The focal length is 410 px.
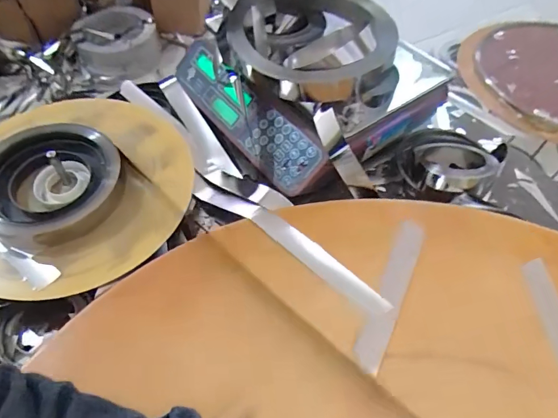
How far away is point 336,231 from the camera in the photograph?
52.6cm

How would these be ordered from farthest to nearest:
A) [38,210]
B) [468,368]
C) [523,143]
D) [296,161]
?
1. [523,143]
2. [296,161]
3. [38,210]
4. [468,368]

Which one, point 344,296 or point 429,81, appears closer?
point 344,296

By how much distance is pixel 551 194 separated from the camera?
0.632 m

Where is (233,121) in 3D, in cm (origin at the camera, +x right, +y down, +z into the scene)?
(-7.3, -13.7, 64.5)

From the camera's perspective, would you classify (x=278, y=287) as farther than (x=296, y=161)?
No

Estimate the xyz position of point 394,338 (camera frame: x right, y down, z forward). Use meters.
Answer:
(0.125, 0.141, 0.445)

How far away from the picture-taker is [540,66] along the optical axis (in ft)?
4.376

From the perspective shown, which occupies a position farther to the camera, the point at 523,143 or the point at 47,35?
the point at 47,35

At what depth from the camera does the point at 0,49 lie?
1594 mm

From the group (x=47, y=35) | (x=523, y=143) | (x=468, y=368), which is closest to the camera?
(x=468, y=368)

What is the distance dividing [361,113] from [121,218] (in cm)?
35.3

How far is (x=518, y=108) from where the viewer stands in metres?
1.236

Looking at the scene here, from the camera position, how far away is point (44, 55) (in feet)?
5.501

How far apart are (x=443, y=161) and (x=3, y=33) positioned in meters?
1.808

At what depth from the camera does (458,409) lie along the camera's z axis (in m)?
0.406

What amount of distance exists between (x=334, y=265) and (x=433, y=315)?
0.124 m

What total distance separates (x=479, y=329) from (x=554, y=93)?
1.008 metres

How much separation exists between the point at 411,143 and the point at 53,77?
1.492 meters

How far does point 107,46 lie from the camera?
67.63 inches

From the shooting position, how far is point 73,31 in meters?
1.636

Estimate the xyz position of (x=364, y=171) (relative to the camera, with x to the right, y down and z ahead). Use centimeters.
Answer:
(13.2, -5.9, 64.7)

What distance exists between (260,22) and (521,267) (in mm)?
492
